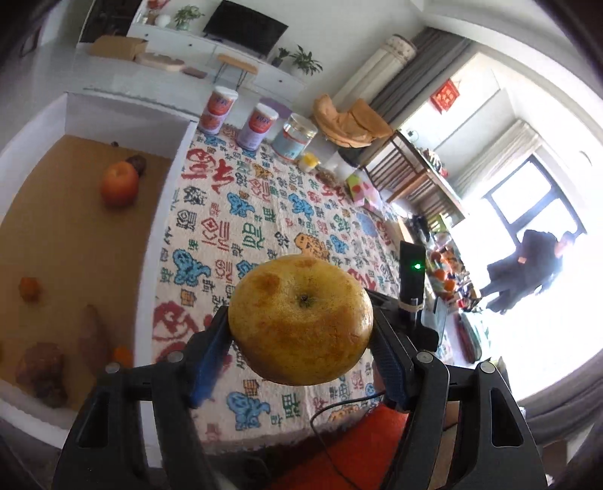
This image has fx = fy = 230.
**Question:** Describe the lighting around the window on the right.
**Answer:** Very bright and overexposed.

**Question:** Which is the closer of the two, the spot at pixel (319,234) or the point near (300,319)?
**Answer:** The point near (300,319)

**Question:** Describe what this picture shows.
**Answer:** A black gripper holds a round yellow-brown fruit above a table with a patterned cloth, beside a white-sided box containing several items, in a bright living room.

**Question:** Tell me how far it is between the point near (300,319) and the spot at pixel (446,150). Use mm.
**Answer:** 3474 millimetres

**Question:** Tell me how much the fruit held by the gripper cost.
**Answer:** The photo can't show what the fruit cost, so I can't tell.

